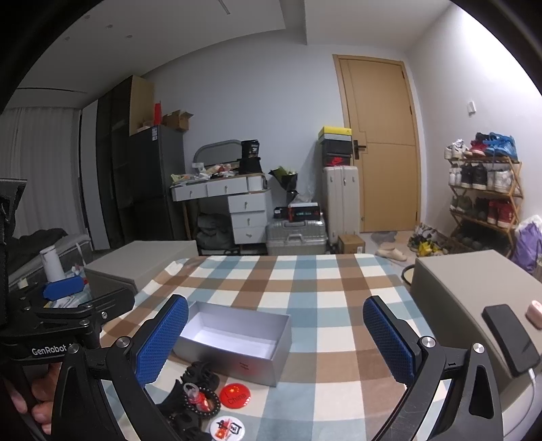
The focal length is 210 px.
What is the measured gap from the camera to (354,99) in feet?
5.936

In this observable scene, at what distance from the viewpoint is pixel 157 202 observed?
6.248ft

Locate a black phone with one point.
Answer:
(510, 335)

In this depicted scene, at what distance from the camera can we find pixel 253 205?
183.1 centimetres

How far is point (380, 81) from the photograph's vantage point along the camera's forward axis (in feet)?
5.512

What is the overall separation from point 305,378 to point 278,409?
64mm

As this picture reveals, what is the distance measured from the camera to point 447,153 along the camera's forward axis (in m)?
1.109

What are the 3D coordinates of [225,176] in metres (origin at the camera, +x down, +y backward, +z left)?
(-0.555, -1.848, 0.484)

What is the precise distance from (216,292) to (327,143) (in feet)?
5.248

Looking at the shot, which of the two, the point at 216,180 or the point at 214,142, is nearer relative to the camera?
the point at 216,180

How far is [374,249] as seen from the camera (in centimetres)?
173.3

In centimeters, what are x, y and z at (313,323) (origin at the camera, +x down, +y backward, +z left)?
(16.4, -36.3, -6.8)

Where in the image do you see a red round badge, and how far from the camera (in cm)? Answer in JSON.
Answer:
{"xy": [235, 395], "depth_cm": 21.5}

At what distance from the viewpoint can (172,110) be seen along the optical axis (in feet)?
6.728

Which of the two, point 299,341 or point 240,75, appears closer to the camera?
point 299,341

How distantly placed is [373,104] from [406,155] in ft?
2.200

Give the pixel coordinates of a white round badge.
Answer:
[226, 428]

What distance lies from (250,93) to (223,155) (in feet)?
2.584

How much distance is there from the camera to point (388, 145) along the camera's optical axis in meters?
1.908

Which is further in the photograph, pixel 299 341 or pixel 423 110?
pixel 423 110
